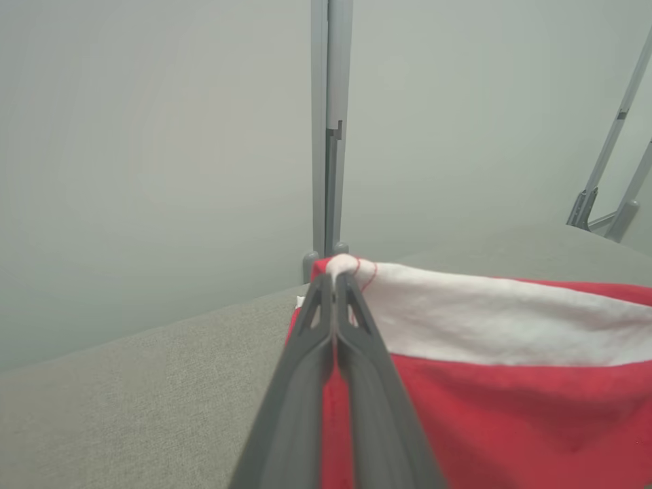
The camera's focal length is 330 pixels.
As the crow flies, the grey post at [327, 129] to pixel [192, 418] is 52.3 centimeters.
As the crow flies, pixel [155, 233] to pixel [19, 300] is 21.6 centimeters.
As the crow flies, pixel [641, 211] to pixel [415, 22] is 96.9 centimeters.
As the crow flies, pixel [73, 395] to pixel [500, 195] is 99.9 centimeters.
